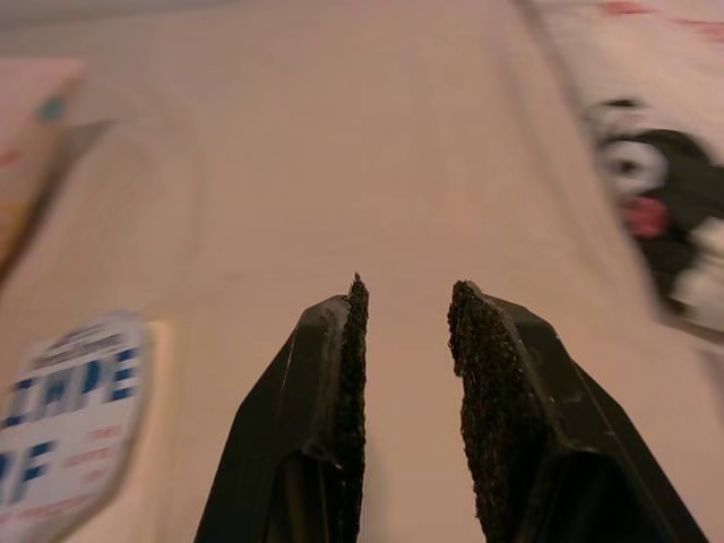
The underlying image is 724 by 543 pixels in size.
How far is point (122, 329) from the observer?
14.75 inches

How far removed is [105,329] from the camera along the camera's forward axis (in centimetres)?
38.0

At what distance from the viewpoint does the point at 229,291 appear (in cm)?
42.9

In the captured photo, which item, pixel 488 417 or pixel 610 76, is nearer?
pixel 488 417

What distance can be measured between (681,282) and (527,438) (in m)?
0.38

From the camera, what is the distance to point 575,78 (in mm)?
527

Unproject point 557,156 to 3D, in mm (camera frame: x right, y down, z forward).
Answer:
(204, -118, 487)

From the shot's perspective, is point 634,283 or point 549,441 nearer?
point 549,441

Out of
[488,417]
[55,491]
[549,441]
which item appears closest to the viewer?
[549,441]

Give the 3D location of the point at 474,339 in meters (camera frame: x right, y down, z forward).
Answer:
(0.022, 0.014, 0.092)

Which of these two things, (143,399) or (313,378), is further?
(143,399)

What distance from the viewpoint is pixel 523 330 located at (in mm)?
76

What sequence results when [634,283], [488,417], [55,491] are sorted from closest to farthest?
1. [488,417]
2. [55,491]
3. [634,283]

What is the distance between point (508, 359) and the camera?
0.07m

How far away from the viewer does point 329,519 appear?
0.07m

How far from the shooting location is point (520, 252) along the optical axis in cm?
42.4

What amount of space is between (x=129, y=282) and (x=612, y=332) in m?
0.44

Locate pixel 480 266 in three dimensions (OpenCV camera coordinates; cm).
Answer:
(10.4, -0.1, 41.8)

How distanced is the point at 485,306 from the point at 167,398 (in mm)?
354

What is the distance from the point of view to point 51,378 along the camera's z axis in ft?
1.24

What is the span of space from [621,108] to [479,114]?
14.9 cm

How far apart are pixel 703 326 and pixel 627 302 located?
5.5 cm

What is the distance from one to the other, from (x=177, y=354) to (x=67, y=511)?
0.430 ft
